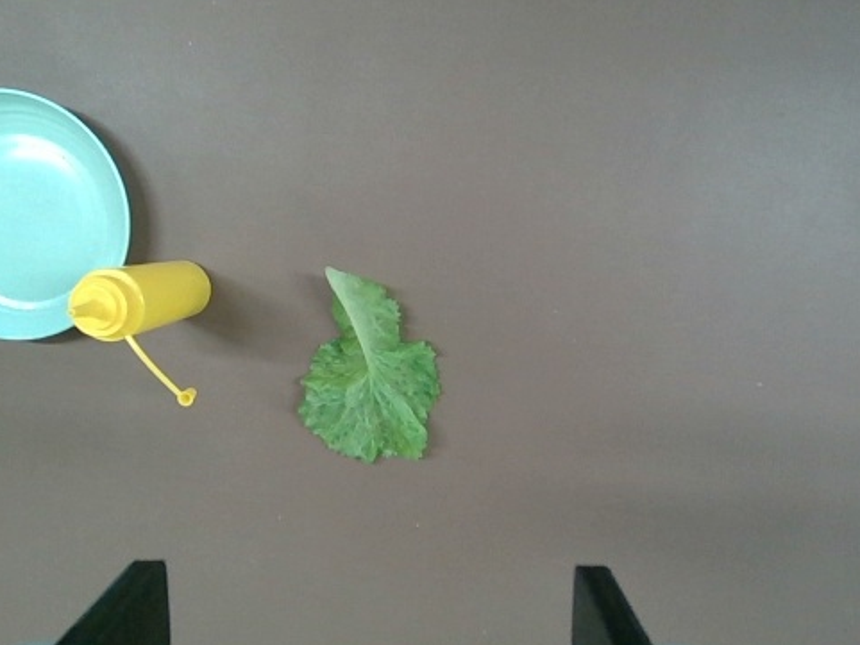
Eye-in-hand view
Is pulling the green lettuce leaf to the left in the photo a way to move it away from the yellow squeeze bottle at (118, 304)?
no

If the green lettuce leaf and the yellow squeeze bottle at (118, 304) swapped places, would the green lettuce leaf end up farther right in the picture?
no

